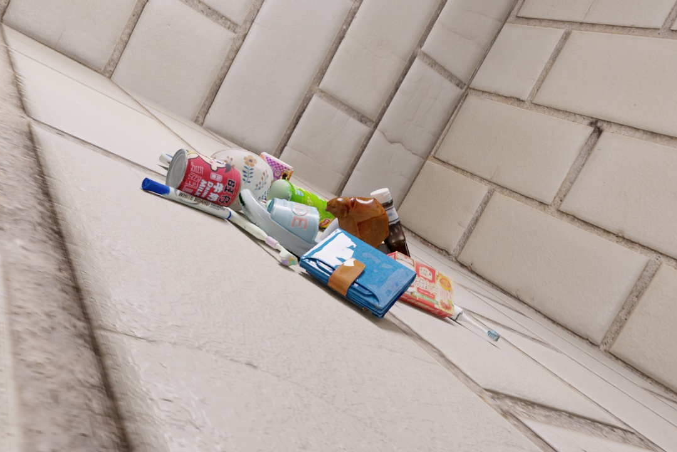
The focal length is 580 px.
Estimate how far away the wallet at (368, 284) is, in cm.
77.1
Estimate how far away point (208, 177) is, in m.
0.799
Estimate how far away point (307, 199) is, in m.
1.275
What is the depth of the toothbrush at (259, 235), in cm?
81.3
